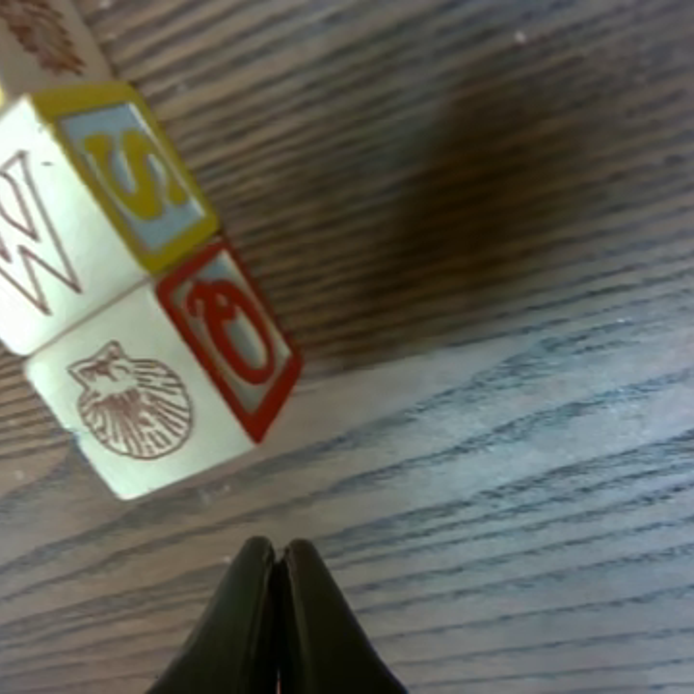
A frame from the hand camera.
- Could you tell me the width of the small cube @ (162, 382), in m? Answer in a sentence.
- A gripper closing on the small cube @ (162, 382) needs an opening of about 0.041 m.
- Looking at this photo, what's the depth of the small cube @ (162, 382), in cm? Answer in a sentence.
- The z-distance from the camera to the small cube @ (162, 382) is 9.8 cm.
